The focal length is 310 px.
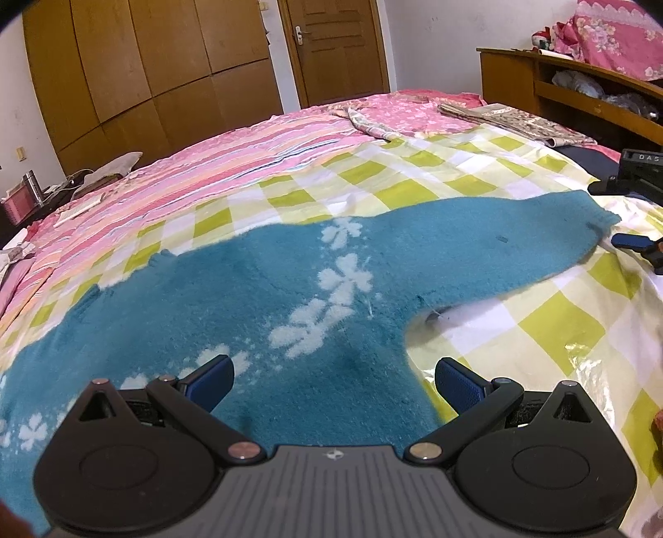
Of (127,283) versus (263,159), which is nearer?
(127,283)

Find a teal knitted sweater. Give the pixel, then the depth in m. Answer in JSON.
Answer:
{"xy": [257, 289], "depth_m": 0.240}

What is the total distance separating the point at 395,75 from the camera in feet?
8.11

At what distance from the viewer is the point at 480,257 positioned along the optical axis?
0.22m

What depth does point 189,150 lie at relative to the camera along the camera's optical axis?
90.3 cm

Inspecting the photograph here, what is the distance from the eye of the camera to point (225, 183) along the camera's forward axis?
20.27 inches

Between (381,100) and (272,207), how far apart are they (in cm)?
83.9

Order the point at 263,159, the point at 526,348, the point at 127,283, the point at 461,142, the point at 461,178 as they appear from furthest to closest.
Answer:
the point at 263,159 > the point at 461,142 > the point at 461,178 > the point at 127,283 > the point at 526,348

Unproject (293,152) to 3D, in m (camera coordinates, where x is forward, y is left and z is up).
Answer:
(0.580, 0.081, 0.275)

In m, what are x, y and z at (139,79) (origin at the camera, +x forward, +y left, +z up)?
(1.346, 1.245, 1.344)

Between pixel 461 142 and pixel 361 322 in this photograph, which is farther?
pixel 461 142

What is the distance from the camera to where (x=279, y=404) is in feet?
0.55

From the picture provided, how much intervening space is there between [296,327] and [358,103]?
3.307 ft

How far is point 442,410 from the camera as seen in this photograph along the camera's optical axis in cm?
15.9

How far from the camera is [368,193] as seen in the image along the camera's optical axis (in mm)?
360

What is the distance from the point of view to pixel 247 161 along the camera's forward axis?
23.73 inches

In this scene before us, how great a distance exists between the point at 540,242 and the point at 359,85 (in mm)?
2866

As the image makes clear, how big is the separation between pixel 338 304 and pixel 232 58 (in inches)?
83.66

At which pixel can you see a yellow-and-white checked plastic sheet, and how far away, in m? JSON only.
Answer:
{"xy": [551, 326], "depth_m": 0.184}
